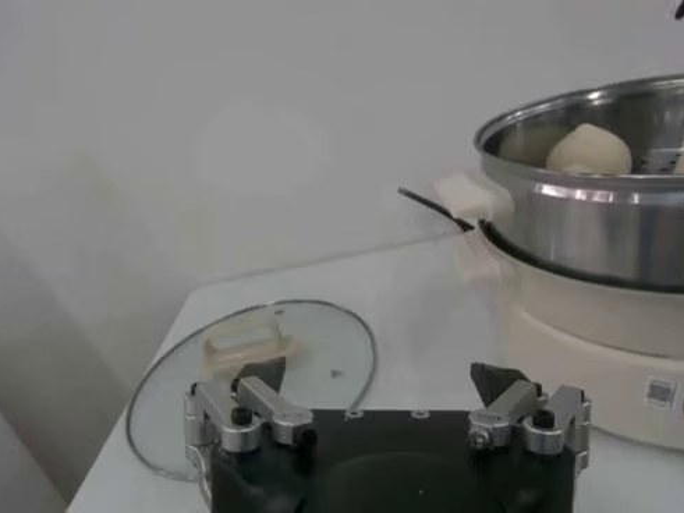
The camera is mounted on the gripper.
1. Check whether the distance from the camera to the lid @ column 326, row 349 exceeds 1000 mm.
No.
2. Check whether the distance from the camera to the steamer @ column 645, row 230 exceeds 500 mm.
No.
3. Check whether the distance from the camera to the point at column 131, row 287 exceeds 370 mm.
Yes.
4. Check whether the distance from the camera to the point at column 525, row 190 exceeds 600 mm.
No.
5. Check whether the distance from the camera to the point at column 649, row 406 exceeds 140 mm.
Yes.
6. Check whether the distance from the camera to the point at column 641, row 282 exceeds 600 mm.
No.
